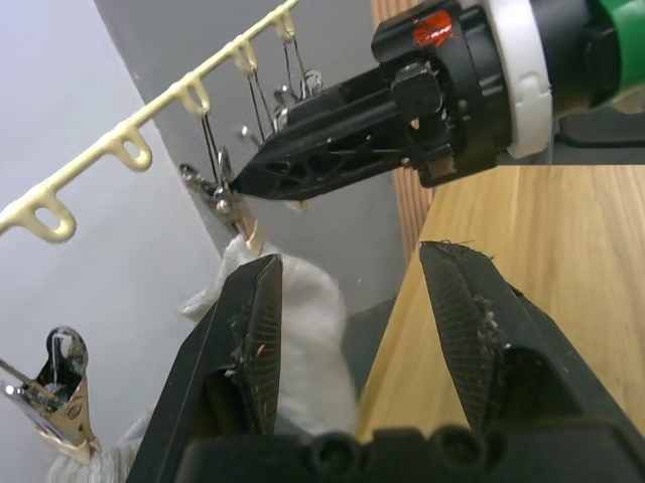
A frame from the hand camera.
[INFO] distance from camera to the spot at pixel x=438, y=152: 0.145 m.
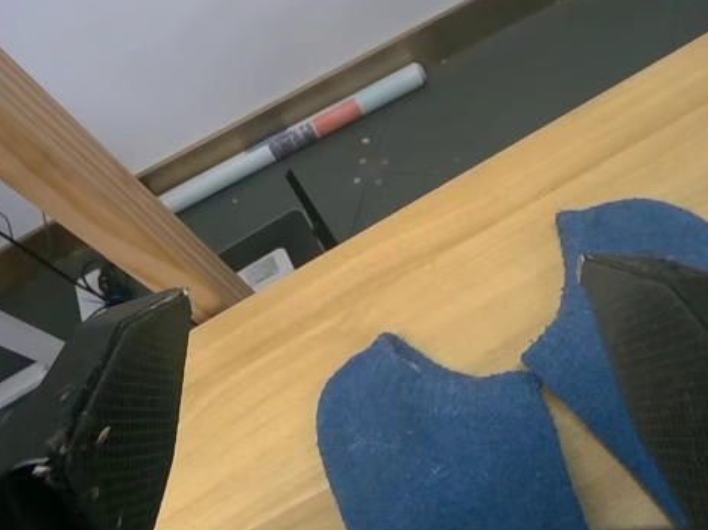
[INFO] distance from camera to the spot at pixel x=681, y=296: 0.078 m.
